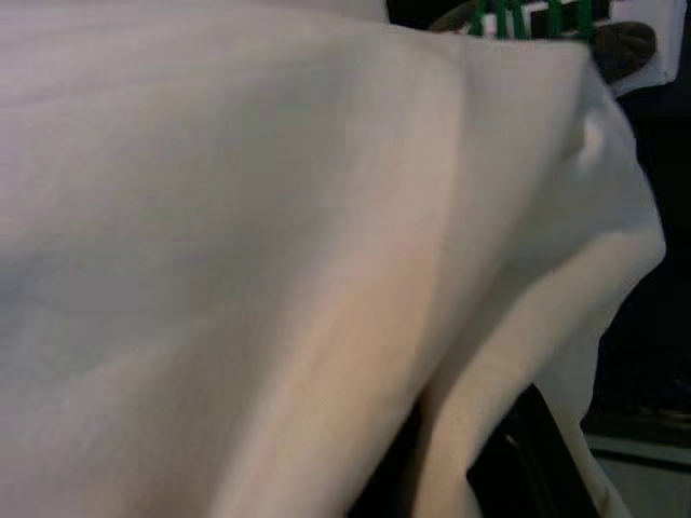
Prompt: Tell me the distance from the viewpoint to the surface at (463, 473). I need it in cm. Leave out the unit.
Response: 6.2

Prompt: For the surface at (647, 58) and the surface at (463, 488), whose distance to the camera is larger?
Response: surface at (647, 58)

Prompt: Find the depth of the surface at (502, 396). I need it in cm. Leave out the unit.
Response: 6.9

